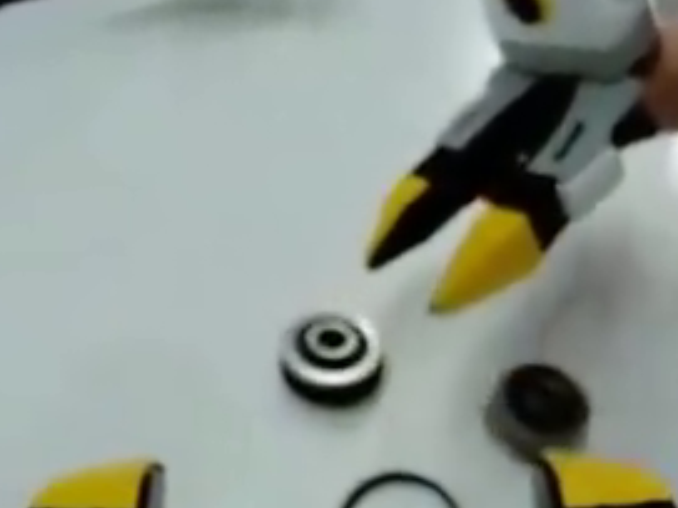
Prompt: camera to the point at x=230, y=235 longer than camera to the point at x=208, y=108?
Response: No

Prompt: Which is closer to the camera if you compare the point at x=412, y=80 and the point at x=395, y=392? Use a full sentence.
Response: Of the point at x=412, y=80 and the point at x=395, y=392, the lower depth value goes to the point at x=395, y=392.

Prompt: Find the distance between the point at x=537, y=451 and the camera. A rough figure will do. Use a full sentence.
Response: The distance between the camera and the point at x=537, y=451 comes out to 19 cm.

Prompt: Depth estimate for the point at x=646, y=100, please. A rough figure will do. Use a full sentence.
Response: The depth of the point at x=646, y=100 is 21 cm.

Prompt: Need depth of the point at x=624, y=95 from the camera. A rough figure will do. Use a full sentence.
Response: Relative to the camera, the point at x=624, y=95 sits at a depth of 20 cm.

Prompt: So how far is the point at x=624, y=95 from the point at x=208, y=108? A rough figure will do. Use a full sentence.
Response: The direct distance between the point at x=624, y=95 and the point at x=208, y=108 works out to 35 cm.

